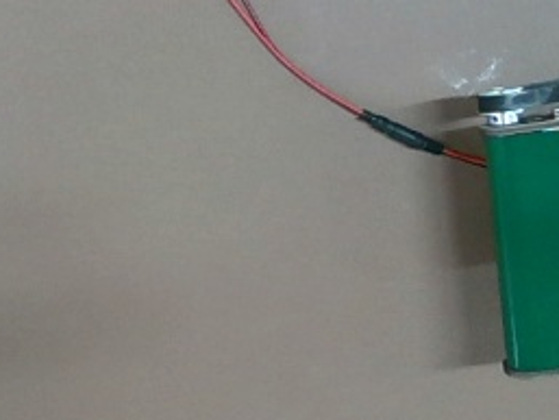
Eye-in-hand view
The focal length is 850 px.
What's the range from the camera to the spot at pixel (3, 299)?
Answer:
around 57.8 cm
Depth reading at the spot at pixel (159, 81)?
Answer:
around 55.8 cm
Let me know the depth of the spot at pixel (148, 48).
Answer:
around 55.2 cm
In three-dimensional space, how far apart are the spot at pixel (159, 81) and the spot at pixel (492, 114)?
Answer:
around 21.2 cm
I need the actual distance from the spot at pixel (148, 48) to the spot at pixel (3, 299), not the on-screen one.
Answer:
around 20.2 cm
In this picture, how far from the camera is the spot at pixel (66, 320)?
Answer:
around 58.6 cm
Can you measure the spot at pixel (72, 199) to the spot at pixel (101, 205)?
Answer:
around 2.0 cm
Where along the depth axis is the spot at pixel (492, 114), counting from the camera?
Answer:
around 52.1 cm
